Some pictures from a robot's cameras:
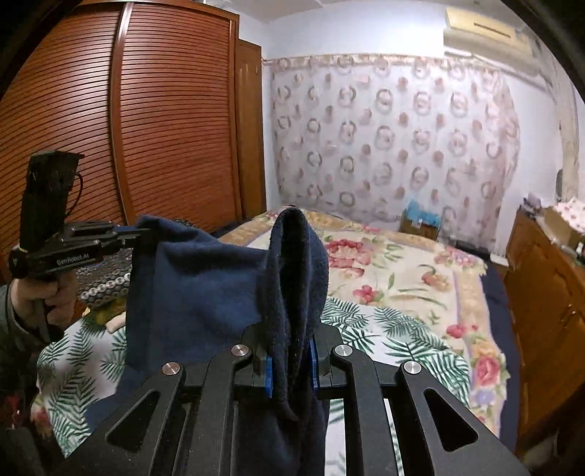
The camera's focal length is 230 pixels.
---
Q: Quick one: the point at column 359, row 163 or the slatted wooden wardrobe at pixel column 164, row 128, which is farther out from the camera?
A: point at column 359, row 163
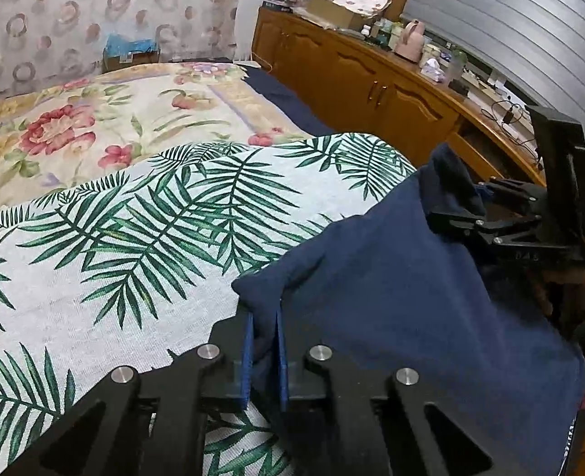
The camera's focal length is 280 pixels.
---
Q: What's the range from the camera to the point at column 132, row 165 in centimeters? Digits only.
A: 51.0
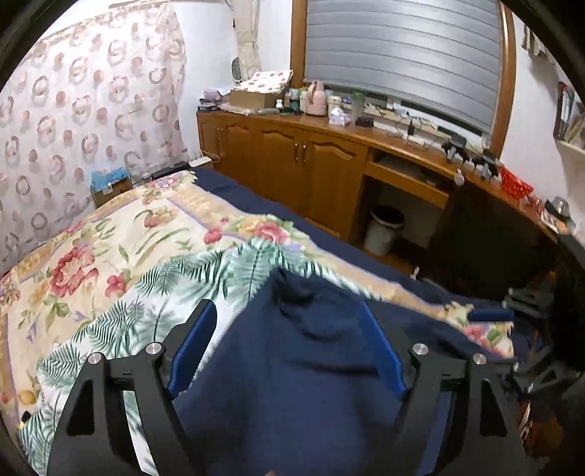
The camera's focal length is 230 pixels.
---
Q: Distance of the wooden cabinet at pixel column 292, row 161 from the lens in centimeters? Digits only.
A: 126.9
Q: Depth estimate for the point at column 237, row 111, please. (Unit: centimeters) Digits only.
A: 131.8
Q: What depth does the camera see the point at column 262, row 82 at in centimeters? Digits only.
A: 130.8
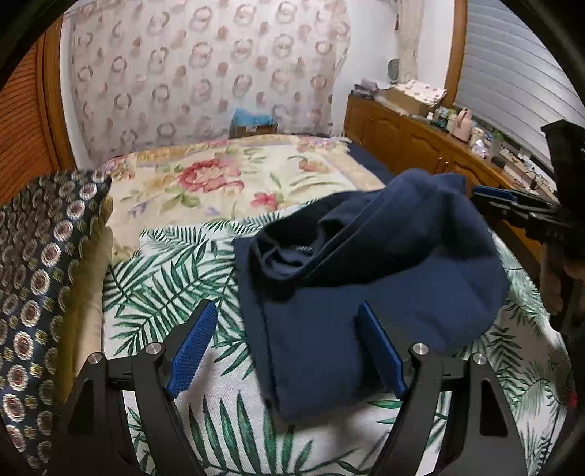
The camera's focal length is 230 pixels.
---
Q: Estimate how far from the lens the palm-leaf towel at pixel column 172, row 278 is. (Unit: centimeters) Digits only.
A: 16.5
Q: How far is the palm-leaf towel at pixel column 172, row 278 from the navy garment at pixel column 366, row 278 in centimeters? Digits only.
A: 14.8
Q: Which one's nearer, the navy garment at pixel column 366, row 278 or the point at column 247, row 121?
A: navy garment at pixel column 366, row 278
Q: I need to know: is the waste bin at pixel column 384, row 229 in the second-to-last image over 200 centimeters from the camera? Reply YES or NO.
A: NO
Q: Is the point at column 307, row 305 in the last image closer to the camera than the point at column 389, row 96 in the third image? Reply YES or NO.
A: YES
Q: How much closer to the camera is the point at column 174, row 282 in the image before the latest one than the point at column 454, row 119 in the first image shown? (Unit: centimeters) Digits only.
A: 93.8
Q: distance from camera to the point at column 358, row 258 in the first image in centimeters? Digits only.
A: 106.3
